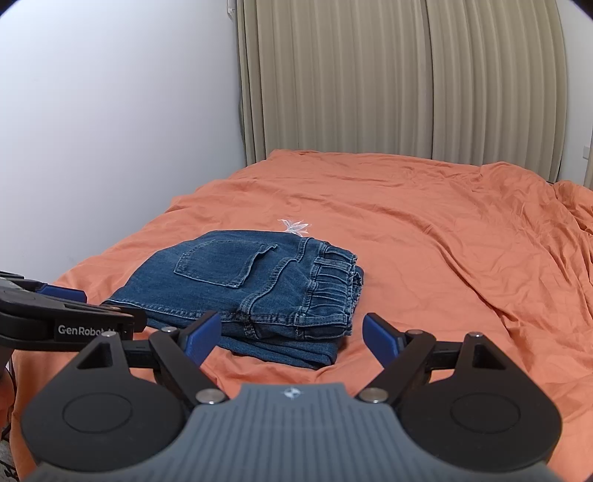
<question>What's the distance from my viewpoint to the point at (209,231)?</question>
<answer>Looking through the camera, the point at (209,231) is about 53.0 centimetres away.</answer>
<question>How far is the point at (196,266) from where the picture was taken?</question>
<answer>The camera sees the point at (196,266) at a depth of 38.1 centimetres.</answer>
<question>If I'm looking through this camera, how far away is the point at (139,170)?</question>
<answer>The camera is separated from the point at (139,170) by 105.8 centimetres.</answer>
